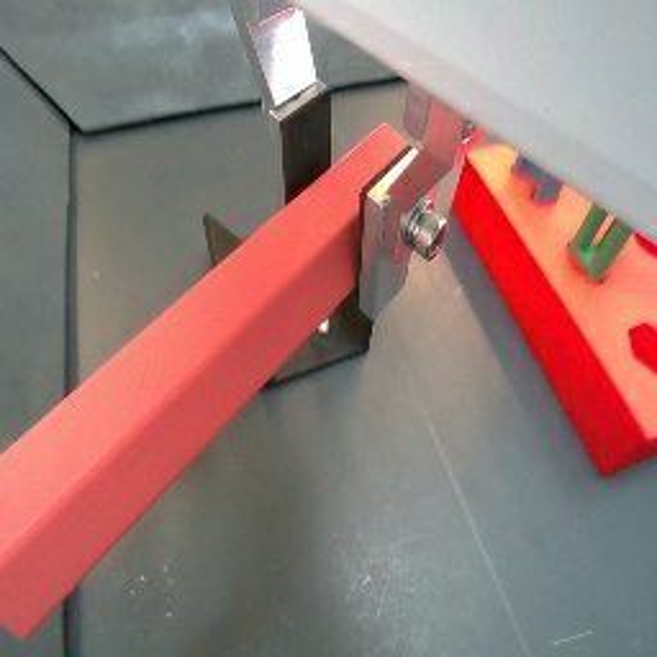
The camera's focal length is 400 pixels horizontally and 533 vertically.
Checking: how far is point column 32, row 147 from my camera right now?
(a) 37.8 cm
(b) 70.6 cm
(a) 37.8 cm

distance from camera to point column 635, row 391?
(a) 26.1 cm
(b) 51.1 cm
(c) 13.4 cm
(a) 26.1 cm

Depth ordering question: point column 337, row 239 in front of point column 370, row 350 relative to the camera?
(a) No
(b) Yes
(b) Yes

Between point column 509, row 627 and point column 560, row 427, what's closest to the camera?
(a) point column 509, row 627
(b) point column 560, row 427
(a) point column 509, row 627

